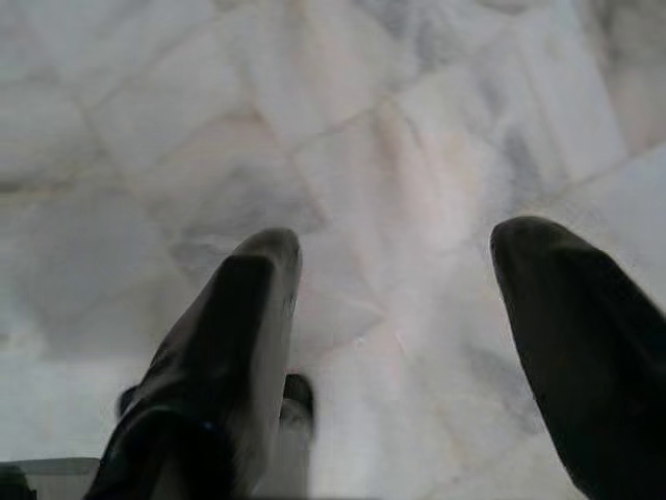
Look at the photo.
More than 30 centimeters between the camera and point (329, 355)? yep
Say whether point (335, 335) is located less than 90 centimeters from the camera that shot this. yep
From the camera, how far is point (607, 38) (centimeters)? It's about 82.2 centimeters away.
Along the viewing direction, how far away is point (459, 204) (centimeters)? It's roughly 69.4 centimeters from the lens.
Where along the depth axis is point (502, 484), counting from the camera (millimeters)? It's roughly 653 millimeters from the lens.
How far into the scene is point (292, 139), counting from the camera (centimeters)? 69.5 centimeters from the camera.
